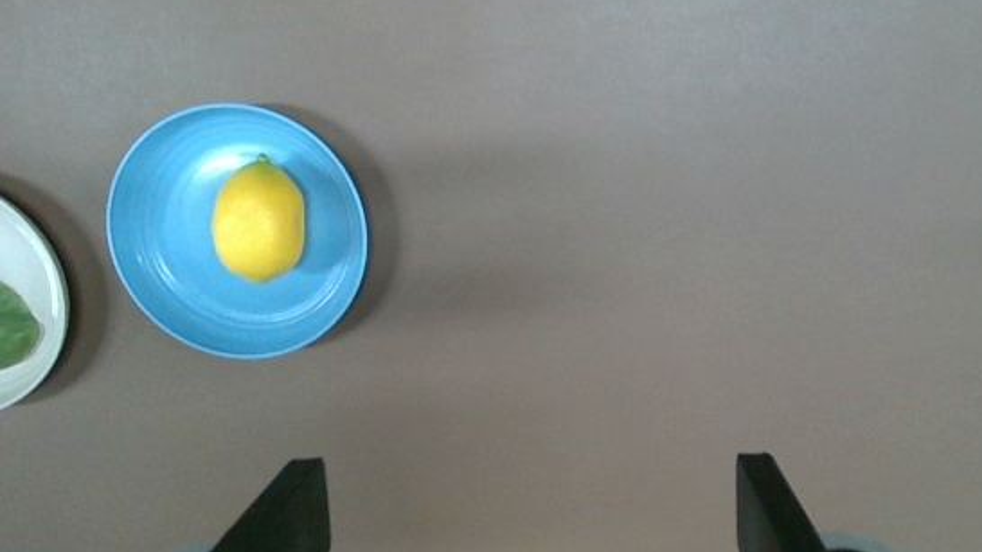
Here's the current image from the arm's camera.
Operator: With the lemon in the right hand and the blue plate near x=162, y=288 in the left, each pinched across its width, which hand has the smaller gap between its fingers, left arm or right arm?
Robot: Right arm.
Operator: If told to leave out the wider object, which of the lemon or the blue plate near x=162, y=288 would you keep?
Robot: The lemon.
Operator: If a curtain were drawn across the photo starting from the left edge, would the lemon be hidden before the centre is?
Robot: Yes.
